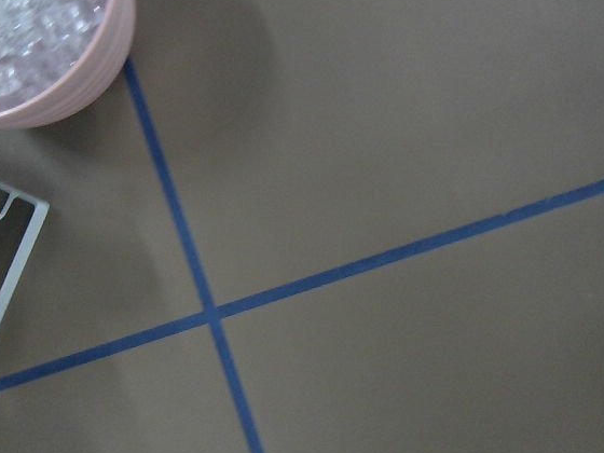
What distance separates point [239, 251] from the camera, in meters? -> 0.389
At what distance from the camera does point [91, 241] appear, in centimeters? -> 40.0
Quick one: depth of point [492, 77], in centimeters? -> 38.4
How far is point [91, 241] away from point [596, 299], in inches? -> 15.2
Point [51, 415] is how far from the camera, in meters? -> 0.389
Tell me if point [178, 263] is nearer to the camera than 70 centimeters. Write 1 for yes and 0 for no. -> 1
